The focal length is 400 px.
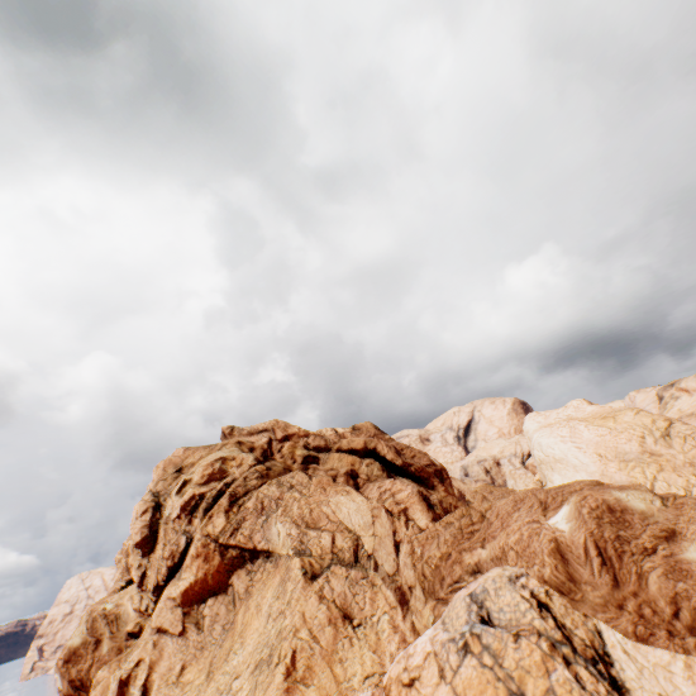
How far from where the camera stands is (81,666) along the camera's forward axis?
3777 cm

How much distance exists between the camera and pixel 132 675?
25023mm

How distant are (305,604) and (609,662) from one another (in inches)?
653

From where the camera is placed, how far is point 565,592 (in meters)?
21.0

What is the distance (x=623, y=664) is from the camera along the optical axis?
18394 mm

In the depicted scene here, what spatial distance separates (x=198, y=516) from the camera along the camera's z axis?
30.8 m

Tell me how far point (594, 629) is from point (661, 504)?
7942mm

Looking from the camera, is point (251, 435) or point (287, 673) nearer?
point (287, 673)

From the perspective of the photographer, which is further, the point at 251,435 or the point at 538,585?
the point at 251,435

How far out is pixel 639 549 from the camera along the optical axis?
2081cm

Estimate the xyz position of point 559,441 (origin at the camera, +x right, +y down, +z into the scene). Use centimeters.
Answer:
(1850, 827, 3417)

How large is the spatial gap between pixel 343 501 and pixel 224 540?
30.2 ft

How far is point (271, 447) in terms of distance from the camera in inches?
1547

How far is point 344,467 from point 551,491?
1883 centimetres

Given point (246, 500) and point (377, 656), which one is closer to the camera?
point (377, 656)

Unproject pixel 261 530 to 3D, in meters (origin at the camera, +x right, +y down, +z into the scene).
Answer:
(-6.30, 13.64, 30.02)

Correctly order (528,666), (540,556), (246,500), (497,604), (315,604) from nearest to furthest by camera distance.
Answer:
(528,666) < (497,604) < (540,556) < (315,604) < (246,500)

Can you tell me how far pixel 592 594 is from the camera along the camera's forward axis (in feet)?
67.5

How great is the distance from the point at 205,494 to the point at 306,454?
10.3m

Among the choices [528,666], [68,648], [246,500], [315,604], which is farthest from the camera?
[68,648]

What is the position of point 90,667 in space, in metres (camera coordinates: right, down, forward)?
(-23.11, 29.03, 37.38)

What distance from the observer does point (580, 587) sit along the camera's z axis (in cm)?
2089

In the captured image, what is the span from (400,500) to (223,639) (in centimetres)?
1655
